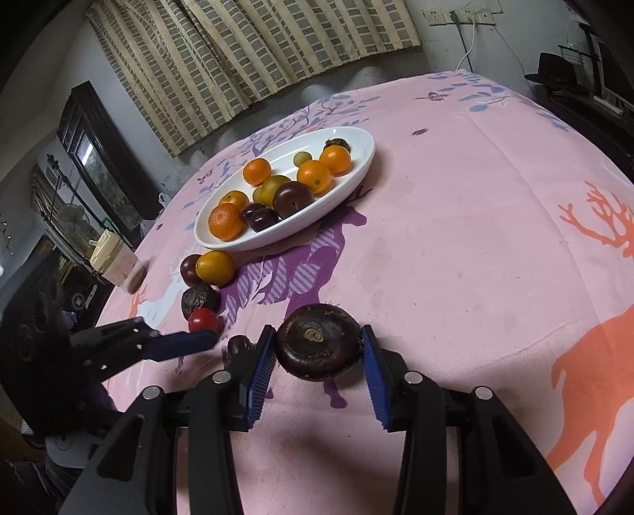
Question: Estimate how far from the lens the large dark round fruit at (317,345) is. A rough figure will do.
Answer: 109 mm.

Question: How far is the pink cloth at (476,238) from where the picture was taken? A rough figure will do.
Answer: 143 mm.

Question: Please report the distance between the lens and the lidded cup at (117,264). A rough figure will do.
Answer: 335 mm.

